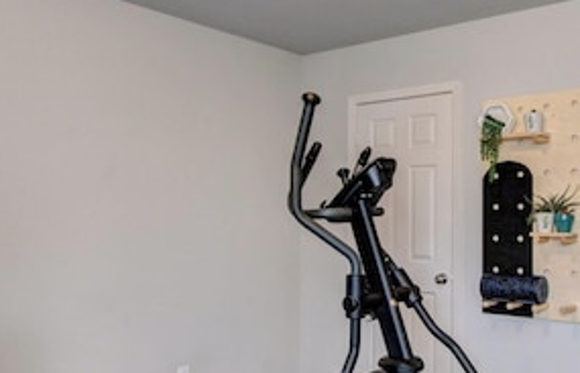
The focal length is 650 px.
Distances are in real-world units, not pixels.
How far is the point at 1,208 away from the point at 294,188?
1.45 m

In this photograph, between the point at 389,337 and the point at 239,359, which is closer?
the point at 389,337

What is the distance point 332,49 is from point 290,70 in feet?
1.11

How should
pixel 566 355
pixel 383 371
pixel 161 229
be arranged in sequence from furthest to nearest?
pixel 161 229, pixel 566 355, pixel 383 371

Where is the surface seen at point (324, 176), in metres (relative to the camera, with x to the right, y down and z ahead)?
(0.26, -0.07, 4.54)

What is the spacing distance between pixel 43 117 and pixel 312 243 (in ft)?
6.15

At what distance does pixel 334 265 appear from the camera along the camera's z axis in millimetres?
4430

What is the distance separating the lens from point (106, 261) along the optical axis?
11.9 ft

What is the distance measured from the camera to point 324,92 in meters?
4.58

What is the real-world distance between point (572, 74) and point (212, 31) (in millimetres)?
2156

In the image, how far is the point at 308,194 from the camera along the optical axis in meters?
4.60

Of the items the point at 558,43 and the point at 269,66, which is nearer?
the point at 558,43

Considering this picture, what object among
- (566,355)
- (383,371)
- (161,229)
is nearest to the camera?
(383,371)

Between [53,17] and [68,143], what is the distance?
613mm

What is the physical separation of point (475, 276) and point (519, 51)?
1.29 metres

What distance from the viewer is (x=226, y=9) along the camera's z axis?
376cm

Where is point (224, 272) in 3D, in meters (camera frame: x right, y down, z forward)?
(-0.38, 0.54, 4.19)

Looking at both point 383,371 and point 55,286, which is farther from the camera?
point 55,286

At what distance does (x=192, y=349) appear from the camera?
3982 mm

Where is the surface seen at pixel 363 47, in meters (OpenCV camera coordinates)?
(0.50, -0.91, 4.34)

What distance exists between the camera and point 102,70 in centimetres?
368

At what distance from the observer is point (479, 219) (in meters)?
3.64

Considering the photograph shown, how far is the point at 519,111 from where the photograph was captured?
11.3 ft
